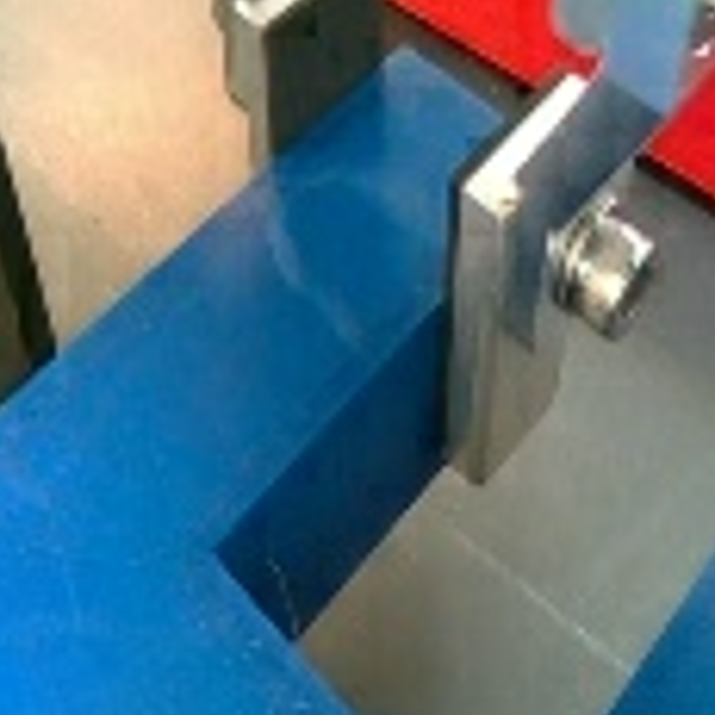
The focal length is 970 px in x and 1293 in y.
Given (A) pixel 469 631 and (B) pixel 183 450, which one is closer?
(B) pixel 183 450

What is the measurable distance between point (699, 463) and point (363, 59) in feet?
0.340

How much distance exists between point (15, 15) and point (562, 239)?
20.0cm

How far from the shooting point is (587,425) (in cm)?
20.7

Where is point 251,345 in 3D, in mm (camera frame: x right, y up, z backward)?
(-13, 1, -122)

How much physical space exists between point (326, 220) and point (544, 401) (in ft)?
0.113

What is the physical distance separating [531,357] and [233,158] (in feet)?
0.432

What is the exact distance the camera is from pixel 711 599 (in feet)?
0.332

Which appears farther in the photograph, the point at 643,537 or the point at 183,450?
the point at 643,537

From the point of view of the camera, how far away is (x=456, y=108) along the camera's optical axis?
144mm

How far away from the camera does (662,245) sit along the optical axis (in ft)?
0.764

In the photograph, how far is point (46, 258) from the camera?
22.7 centimetres

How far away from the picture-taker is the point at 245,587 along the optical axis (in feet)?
0.372

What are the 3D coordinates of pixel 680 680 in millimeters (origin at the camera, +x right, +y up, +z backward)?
(33, -25, -97)

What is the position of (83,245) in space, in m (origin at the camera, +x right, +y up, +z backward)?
(-0.064, 0.019, -0.229)

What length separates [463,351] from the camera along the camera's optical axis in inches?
4.85

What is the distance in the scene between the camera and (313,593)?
12.4cm

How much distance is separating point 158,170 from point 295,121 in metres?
0.110

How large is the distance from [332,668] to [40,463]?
8.1 centimetres

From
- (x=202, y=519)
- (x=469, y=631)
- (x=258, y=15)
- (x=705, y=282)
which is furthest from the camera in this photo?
(x=705, y=282)

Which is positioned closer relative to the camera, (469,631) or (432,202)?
(432,202)

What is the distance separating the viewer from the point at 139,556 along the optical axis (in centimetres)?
10.6

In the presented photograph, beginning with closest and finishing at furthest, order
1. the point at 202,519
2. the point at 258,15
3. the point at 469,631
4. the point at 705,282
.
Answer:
1. the point at 202,519
2. the point at 258,15
3. the point at 469,631
4. the point at 705,282
